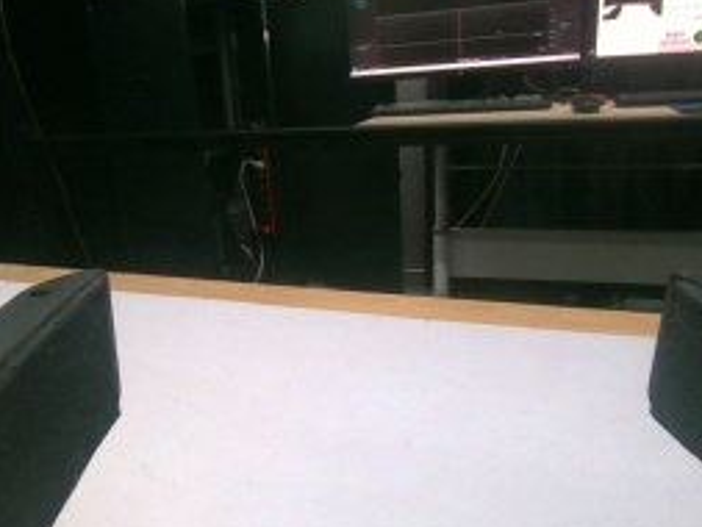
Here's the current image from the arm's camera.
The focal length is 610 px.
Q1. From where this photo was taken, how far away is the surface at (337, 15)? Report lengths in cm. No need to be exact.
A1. 205 cm.

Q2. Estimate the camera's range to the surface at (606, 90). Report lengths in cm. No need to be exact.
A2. 179 cm.

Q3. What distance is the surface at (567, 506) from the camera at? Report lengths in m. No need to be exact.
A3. 0.27 m.

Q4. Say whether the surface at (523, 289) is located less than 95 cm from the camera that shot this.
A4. No.

